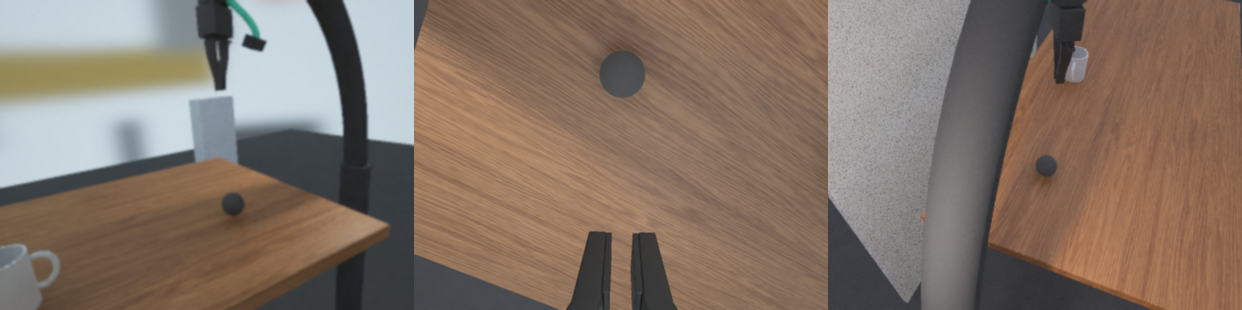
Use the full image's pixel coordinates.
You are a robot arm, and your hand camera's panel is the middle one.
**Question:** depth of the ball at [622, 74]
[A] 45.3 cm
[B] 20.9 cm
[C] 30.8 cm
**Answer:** [C] 30.8 cm

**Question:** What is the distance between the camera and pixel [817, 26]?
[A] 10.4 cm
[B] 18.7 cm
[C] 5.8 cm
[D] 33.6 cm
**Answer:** [D] 33.6 cm

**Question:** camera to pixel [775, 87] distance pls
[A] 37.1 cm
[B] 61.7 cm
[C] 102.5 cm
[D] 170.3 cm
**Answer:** [A] 37.1 cm

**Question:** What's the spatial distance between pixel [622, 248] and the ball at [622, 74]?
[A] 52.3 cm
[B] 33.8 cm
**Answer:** [B] 33.8 cm

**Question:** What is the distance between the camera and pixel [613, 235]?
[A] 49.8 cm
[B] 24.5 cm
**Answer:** [A] 49.8 cm

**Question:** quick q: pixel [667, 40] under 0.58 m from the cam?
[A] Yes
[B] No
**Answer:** [A] Yes

